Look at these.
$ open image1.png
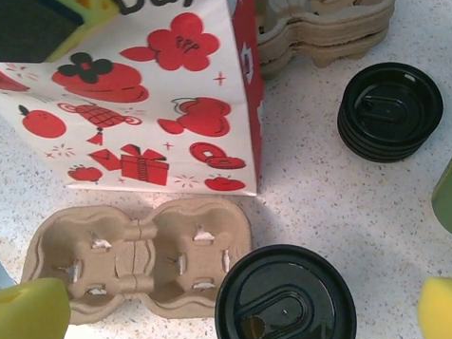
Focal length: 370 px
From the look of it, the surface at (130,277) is 33cm from the camera.
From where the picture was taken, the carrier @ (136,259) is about 34cm away.
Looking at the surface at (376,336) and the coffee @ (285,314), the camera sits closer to the coffee @ (285,314).
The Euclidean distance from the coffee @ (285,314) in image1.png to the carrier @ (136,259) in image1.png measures 16cm.
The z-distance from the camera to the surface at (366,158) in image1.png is 37cm.
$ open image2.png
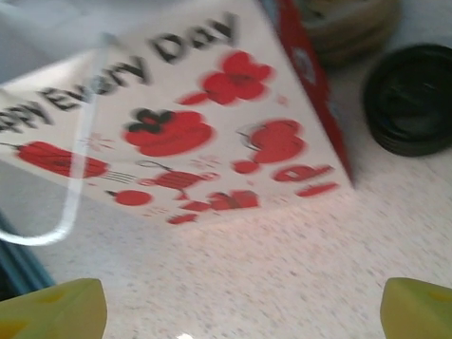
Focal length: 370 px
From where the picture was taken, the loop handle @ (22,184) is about 60cm away.
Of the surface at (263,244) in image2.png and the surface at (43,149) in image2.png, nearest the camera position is the surface at (43,149) in image2.png.
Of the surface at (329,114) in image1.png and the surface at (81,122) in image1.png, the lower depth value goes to the surface at (81,122) in image1.png.
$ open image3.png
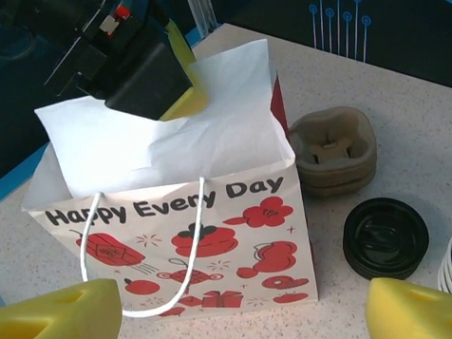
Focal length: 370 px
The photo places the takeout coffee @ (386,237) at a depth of 43cm.
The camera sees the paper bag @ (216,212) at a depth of 29cm.
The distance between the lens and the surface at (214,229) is 31cm.
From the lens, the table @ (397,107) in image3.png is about 60cm away.
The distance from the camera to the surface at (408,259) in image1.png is 34cm.
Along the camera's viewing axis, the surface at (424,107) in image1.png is 35cm out.
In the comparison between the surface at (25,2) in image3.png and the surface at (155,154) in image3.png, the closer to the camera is the surface at (25,2) in image3.png.
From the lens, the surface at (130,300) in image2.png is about 43cm away.
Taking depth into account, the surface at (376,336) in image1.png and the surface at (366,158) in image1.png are 16cm apart.
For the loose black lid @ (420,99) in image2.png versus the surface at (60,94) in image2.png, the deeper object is the loose black lid @ (420,99) in image2.png.
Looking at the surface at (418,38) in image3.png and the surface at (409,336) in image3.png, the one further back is the surface at (418,38) in image3.png.
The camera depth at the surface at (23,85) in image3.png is 71cm.
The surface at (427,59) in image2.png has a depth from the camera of 31cm.
